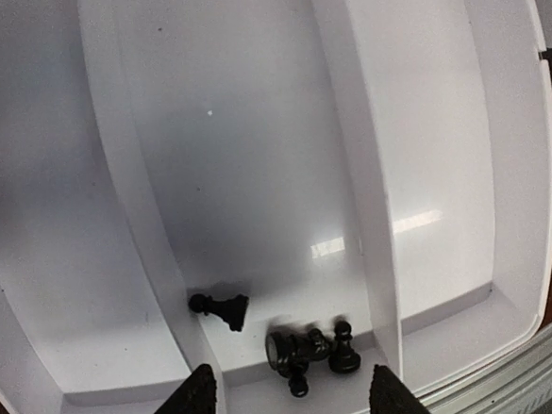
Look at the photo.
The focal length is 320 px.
The distance between the lens and the spot at (171, 405) is 7cm.
Of the spot at (353, 407) and the spot at (379, 410), the camera is farther from the spot at (353, 407).
The distance from the camera to the spot at (337, 274) is 14cm.
Looking through the camera, the white divided plastic tray at (433, 124) is about 13cm away.
From the viewpoint of this photo, the spot at (258, 104) is 12cm away.
